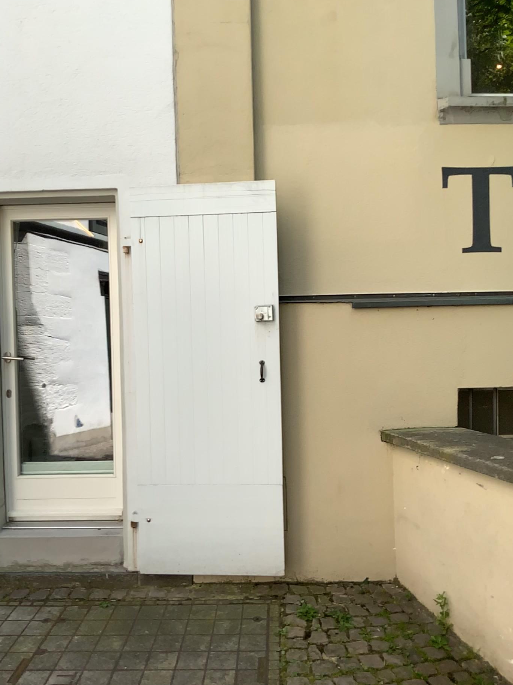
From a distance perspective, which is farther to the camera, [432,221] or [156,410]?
[432,221]

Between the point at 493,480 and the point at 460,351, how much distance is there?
3.51ft

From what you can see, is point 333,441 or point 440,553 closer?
point 440,553

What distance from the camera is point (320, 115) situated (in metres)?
3.36

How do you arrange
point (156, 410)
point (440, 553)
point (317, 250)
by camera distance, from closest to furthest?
point (440, 553)
point (156, 410)
point (317, 250)

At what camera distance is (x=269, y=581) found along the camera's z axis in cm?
316

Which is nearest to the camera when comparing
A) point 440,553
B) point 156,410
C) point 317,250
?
point 440,553

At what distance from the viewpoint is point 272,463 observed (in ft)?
10.1

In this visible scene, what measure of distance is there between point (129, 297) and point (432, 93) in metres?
2.06

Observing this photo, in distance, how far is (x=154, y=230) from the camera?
10.3ft

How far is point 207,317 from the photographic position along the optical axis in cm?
312

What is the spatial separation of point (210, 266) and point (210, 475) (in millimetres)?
1085

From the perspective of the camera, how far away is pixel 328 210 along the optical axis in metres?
3.37

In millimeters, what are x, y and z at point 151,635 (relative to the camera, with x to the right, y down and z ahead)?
(-480, 1338, 2732)

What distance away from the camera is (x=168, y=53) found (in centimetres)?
321

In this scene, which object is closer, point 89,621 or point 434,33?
point 89,621

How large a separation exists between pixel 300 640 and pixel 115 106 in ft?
9.24

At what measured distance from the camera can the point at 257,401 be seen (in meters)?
3.10

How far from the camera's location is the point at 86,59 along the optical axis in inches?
127

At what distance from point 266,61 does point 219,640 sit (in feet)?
9.76

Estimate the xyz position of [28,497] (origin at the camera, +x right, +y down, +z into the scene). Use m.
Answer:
(-1.32, 0.90, 3.47)

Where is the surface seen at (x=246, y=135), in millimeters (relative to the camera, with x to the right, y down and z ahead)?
(-51, -1120, 3238)

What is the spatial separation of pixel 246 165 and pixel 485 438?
1851mm
